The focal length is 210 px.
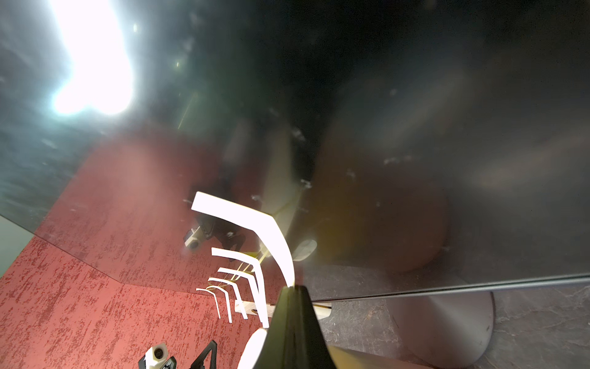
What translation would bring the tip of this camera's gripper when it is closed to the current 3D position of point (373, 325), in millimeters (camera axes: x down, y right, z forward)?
(256, 187, 378)

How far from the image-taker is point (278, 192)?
8.0 centimetres

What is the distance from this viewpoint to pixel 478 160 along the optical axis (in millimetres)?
56

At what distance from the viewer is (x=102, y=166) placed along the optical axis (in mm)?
77

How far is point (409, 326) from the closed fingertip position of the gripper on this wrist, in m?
0.42

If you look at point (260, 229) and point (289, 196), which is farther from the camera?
point (260, 229)

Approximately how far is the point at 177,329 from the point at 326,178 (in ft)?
2.90

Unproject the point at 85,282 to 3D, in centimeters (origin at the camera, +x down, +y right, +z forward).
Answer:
(30.4, -66.1, 66.5)

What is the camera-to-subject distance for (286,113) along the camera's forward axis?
1.99 inches

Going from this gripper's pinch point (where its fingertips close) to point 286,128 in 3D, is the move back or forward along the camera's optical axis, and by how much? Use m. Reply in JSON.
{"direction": "back", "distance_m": 0.041}

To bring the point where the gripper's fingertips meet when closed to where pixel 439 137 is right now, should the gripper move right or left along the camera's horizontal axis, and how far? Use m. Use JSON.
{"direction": "right", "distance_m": 0.036}

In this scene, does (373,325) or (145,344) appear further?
(145,344)

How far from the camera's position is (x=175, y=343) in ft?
2.24

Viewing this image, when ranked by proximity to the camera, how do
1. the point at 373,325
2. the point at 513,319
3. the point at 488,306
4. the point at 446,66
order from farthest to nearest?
1. the point at 373,325
2. the point at 488,306
3. the point at 513,319
4. the point at 446,66

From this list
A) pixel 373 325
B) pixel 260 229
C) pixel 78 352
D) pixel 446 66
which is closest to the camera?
pixel 446 66

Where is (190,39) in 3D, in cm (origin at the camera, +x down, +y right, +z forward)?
(-2.6, -2.0, 4.0)

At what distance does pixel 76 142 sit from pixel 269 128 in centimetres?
6.6

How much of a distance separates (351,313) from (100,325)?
0.76m

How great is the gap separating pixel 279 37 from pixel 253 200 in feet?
0.20

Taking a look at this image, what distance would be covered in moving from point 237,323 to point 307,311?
85.8cm

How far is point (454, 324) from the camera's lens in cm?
32.5

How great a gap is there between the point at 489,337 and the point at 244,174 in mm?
412

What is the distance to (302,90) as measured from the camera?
0.04m

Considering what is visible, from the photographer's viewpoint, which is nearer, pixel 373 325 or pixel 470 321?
pixel 470 321

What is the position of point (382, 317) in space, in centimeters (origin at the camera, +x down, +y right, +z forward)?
(28.0, 20.2, 45.6)

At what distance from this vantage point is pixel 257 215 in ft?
0.33

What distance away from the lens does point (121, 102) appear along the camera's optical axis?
0.05m
